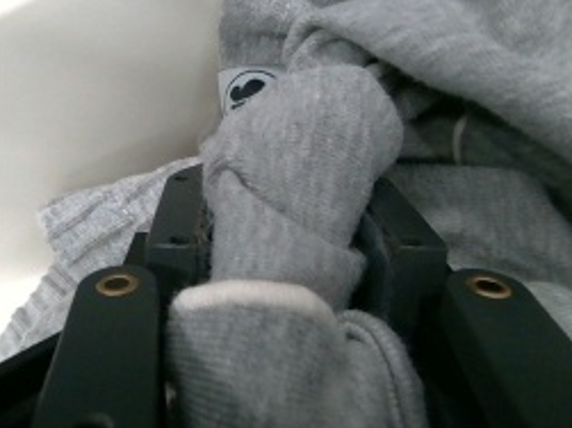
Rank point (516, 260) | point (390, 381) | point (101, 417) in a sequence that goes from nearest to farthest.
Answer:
point (101, 417)
point (390, 381)
point (516, 260)

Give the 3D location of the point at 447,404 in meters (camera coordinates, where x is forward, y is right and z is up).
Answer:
(0.069, 0.021, -0.025)

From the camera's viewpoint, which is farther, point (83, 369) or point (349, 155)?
point (349, 155)

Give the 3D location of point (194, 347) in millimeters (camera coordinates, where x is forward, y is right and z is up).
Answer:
(63, -12, -17)

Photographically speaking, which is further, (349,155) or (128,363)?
(349,155)

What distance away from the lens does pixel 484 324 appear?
66mm

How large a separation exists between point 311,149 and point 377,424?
0.133ft

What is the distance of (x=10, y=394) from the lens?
0.207 ft

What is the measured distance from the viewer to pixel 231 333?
63 millimetres

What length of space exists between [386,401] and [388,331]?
1.1cm

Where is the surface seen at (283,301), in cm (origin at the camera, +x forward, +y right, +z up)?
(6.7, 0.0, -1.2)

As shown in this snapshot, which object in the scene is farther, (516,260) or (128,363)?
(516,260)

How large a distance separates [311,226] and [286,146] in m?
0.014

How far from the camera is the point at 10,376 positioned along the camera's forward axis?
6.3 cm

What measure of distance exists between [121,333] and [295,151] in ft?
0.125

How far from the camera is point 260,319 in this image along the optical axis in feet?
0.211

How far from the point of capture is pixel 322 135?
0.264ft

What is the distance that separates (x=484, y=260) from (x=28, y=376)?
0.265 feet

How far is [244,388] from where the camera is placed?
0.198ft

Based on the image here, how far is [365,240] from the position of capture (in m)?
0.084

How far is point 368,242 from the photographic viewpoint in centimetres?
8.4

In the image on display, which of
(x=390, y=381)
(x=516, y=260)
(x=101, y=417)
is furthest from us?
(x=516, y=260)
